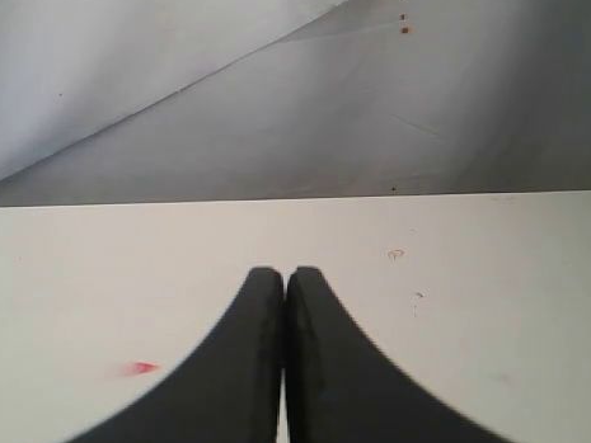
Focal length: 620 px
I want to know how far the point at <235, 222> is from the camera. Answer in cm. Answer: 66 cm.
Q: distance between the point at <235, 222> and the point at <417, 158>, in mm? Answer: About 403 mm apart.
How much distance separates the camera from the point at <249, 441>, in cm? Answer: Estimated at 6 cm.
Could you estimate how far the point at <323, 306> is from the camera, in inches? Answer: It's 4 in away.
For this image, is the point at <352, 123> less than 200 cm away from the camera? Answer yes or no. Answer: Yes.
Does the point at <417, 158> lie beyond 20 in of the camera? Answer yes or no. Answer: Yes.
